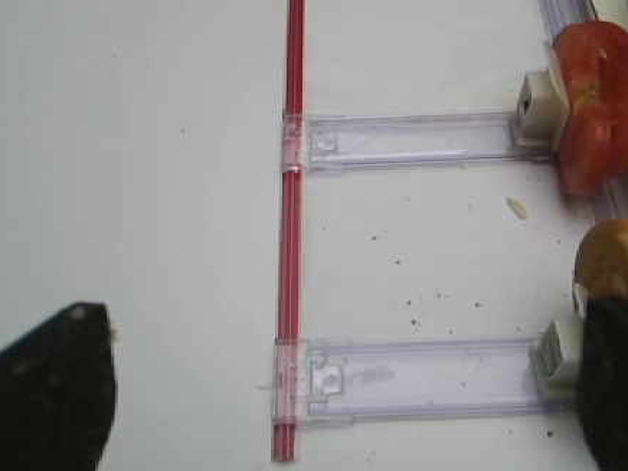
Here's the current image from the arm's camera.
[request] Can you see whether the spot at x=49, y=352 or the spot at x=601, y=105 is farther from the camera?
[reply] the spot at x=601, y=105
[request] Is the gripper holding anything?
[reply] No, nothing appears to be held between the gripper's fingers.
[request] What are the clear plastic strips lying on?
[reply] They are lying on a white surface.
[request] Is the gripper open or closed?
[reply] The gripper is open, with its two dark fingers far apart.
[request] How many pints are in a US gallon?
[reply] There are eight pints in a US gallon.
